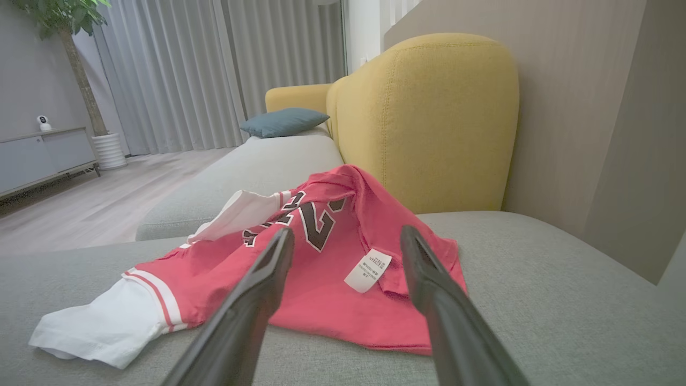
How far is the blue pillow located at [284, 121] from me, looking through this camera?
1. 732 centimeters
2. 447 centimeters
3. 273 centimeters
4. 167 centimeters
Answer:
4. 167 centimeters
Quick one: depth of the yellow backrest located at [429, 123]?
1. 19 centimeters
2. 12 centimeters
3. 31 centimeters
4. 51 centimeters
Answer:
4. 51 centimeters
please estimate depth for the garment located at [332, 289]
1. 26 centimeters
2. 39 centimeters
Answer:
1. 26 centimeters
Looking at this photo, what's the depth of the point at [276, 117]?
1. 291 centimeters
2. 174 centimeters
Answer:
2. 174 centimeters
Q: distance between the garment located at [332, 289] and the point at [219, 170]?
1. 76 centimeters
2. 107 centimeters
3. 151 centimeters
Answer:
1. 76 centimeters
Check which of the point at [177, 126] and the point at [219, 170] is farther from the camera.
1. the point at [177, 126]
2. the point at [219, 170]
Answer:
1. the point at [177, 126]
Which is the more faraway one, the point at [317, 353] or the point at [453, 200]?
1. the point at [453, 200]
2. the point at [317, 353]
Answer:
1. the point at [453, 200]
